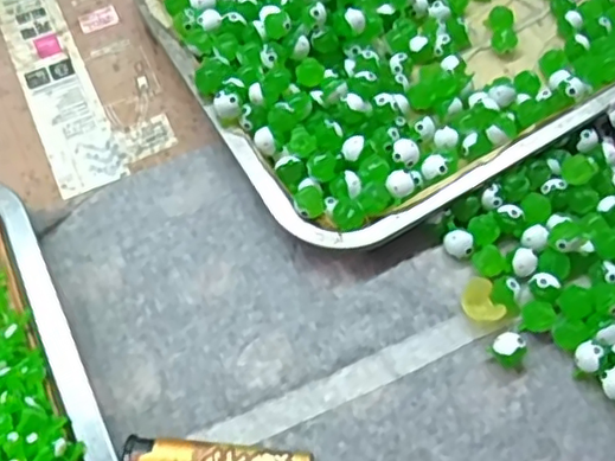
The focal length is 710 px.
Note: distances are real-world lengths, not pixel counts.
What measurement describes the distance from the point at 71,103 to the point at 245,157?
117 mm

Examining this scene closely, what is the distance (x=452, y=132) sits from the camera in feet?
1.243

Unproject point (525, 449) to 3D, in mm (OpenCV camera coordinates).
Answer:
(98, 98, 320)

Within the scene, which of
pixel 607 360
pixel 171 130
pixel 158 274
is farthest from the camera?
pixel 171 130

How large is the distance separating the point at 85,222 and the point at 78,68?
0.106m

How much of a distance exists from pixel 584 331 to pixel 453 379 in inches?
2.60

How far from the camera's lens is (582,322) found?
1.093 feet

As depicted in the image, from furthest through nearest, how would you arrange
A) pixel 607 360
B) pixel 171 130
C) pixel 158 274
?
pixel 171 130 > pixel 158 274 > pixel 607 360

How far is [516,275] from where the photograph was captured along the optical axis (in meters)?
0.348

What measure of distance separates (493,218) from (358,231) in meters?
0.072

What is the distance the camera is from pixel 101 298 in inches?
14.08

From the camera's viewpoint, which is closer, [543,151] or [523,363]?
[523,363]

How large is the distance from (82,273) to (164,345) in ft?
0.193

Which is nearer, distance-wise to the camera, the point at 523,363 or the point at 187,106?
the point at 523,363

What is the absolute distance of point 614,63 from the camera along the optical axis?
0.382 meters

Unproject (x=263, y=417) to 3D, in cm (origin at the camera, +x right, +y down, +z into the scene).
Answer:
(-1.9, 8.4, 33.0)

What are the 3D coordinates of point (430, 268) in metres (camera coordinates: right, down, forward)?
(0.063, 0.019, 0.361)

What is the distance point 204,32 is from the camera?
0.396m

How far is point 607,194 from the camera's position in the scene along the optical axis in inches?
14.53

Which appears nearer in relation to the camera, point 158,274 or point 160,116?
point 158,274

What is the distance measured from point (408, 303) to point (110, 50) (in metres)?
0.236

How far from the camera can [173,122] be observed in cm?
40.3

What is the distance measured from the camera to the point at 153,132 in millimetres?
401
